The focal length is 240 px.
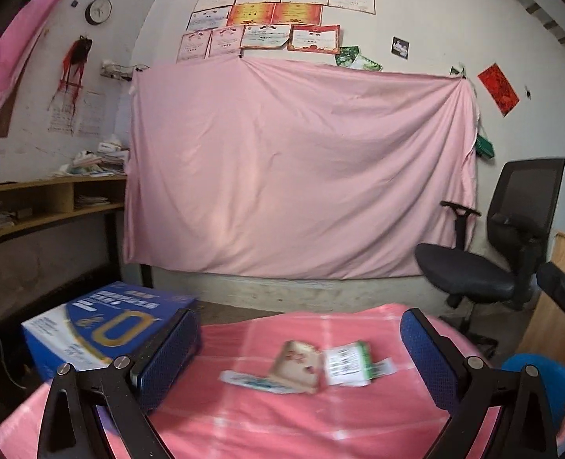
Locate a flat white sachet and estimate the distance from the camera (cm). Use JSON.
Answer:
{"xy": [251, 381], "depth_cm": 20.0}

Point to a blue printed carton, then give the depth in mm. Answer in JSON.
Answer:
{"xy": [102, 322], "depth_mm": 165}

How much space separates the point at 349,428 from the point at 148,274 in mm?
1402

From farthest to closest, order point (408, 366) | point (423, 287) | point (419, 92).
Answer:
point (423, 287), point (419, 92), point (408, 366)

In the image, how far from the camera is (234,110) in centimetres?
105.5

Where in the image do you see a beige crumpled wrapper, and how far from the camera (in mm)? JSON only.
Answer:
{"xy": [297, 367], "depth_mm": 229}

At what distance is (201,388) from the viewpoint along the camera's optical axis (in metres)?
0.190

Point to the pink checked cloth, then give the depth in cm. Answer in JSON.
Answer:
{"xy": [334, 428], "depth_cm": 14.6}

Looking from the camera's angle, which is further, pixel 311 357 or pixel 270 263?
pixel 270 263

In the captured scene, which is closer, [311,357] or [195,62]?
[311,357]

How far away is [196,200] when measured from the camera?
3.674 feet

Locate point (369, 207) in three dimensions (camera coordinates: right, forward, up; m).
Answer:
(0.405, 1.073, 0.104)

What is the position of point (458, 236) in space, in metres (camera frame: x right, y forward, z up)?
(0.812, 0.898, -0.025)

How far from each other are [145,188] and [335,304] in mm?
1171

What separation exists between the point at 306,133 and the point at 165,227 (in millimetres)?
830

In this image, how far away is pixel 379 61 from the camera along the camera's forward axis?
963 millimetres

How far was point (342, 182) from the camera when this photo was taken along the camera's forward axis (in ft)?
3.534

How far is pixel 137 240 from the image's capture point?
107.2 cm

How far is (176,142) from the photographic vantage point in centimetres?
107.1

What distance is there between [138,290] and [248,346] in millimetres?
159

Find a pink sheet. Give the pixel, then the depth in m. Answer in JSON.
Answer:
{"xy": [295, 165], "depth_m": 1.081}

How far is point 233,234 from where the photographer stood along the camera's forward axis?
3.748 ft

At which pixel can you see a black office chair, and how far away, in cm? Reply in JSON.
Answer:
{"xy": [473, 271], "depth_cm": 58.2}
